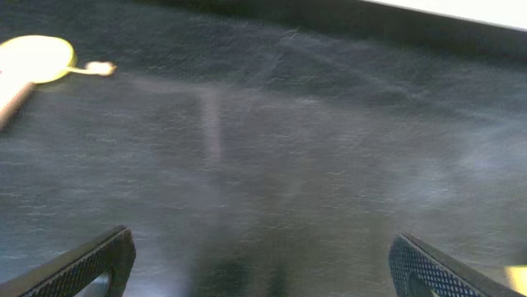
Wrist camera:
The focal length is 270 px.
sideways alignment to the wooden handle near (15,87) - 8.4 in to the left.
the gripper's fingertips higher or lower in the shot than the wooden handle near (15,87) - Lower.
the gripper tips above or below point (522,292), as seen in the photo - Above.
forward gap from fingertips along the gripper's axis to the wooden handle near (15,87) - 5.9 in.
